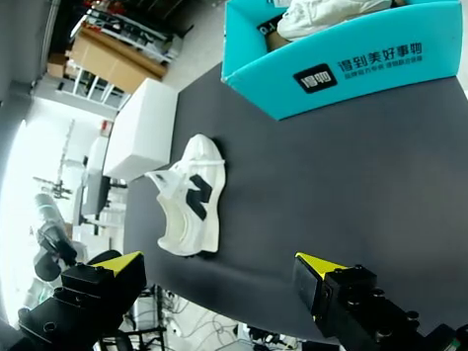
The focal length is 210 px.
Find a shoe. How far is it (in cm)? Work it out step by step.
Location: (192, 186)
Edge pixels: (158, 202), (221, 190)
Size in the image = sqrt((221 - 158)^2 + (202 - 190)^2) = 64 px
True size: about 14.5 cm
Depth = focal length * true size / size in the image = 210 * 14.5 / 64 = 47.6 cm
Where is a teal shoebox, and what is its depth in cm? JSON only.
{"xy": [332, 57], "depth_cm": 21.3}
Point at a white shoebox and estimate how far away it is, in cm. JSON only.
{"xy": [138, 149], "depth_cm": 60.5}
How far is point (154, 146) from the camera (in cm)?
64.9
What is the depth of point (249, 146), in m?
0.44
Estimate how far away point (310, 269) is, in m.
0.09
